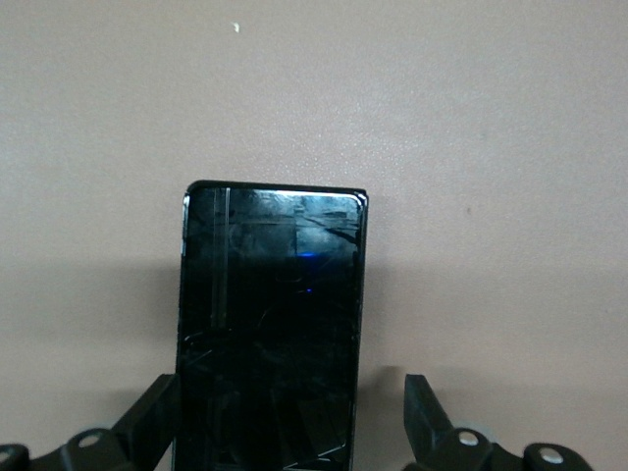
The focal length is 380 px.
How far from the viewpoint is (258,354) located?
14.2cm

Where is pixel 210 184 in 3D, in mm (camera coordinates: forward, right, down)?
(141, -39, -20)

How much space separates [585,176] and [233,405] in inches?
6.64

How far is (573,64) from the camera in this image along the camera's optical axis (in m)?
0.154

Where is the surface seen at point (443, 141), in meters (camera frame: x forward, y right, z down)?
(0.155, 0.051, -0.040)

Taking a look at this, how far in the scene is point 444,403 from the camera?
0.160 meters

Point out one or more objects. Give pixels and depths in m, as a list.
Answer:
- long black phone (267, 334): 0.142 m

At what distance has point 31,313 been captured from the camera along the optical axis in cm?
15.5

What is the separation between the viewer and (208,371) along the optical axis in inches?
5.59

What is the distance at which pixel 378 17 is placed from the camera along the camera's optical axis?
0.498ft

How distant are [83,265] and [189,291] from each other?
0.167 ft

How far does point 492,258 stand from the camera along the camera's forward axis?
0.157m

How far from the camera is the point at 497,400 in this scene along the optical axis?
0.160 meters

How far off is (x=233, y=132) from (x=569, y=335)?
0.536 feet

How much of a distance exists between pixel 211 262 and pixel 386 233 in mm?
70
